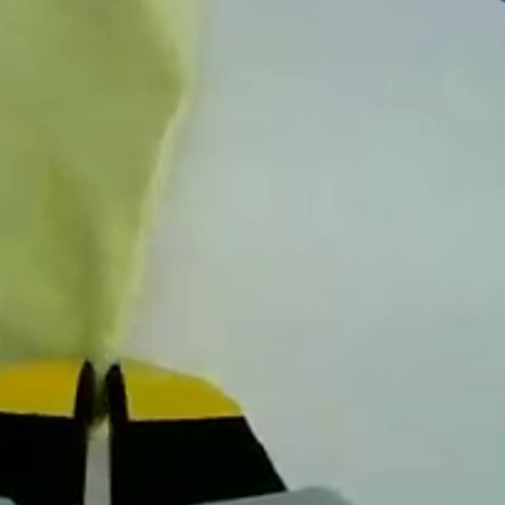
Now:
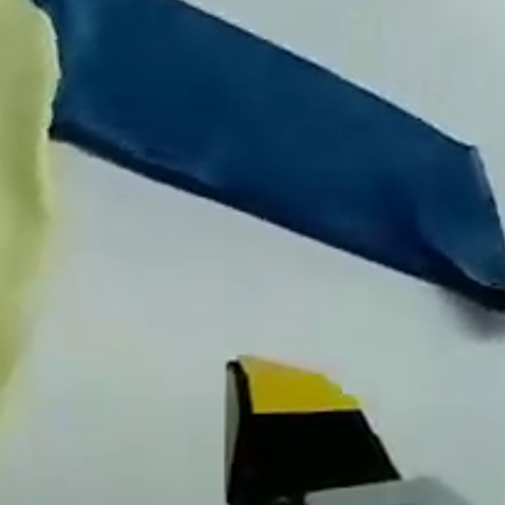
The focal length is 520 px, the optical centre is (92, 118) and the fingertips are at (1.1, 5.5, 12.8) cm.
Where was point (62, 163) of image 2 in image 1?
out of view
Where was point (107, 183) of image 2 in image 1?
out of view
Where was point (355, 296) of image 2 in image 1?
out of view
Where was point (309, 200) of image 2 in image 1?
out of view
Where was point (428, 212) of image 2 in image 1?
out of view
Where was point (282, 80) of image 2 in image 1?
out of view
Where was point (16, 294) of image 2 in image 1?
[171, 26]
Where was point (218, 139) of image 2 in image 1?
out of view
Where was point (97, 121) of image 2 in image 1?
out of view
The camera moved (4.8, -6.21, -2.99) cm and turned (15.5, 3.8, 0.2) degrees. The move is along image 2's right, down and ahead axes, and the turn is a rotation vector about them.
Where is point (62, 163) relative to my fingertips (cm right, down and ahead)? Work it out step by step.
Match in image 1: out of view, so can't triangulate
Estimated depth ≈ 25.8 cm
Right of the camera = (x - centre x) * depth / focal length = (62 - 92) * 25.8 / 520 = -1.5 cm
Down from the camera = (y - centre y) * depth / focal length = (163 - 118) * 25.8 / 520 = 2.2 cm
From the fingertips = (right, down, depth) - fingertips = (-1.5, 2.2, 25.8) - (1.1, 5.5, 12.8) = (-2.6, -3.3, 13.0) cm
Between the fingers? no
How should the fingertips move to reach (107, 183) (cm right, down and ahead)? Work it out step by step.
Match in image 1: out of view, so can't triangulate
Estimated depth ≈ 24.7 cm
Right of the camera = (x - centre x) * depth / focal length = (107 - 92) * 24.7 / 520 = 0.7 cm
Down from the camera = (y - centre y) * depth / focal length = (183 - 118) * 24.7 / 520 = 3.1 cm
From the fingertips = (right, down, depth) - fingertips = (0.7, 3.1, 24.7) - (1.1, 5.5, 12.8) = (-0.4, -2.4, 11.9) cm
Between the fingers? no
